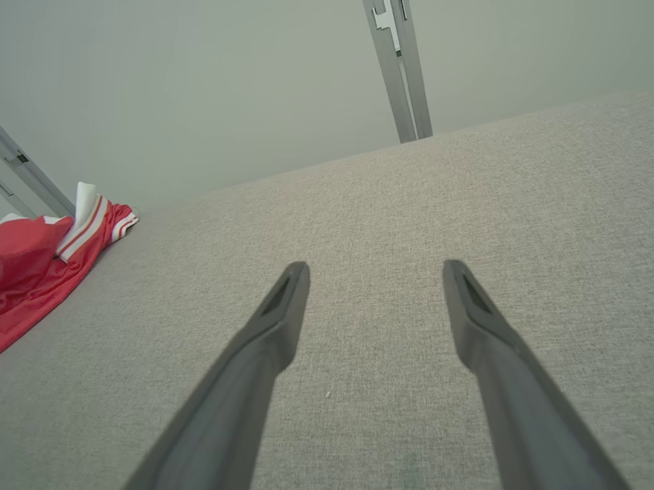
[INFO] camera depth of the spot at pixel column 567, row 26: 537 millimeters
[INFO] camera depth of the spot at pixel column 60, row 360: 339 millimeters
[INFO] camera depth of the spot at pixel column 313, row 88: 705 millimeters
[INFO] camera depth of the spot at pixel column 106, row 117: 845 millimeters
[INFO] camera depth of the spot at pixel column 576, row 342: 167 millimeters
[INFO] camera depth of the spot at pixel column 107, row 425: 259 millimeters
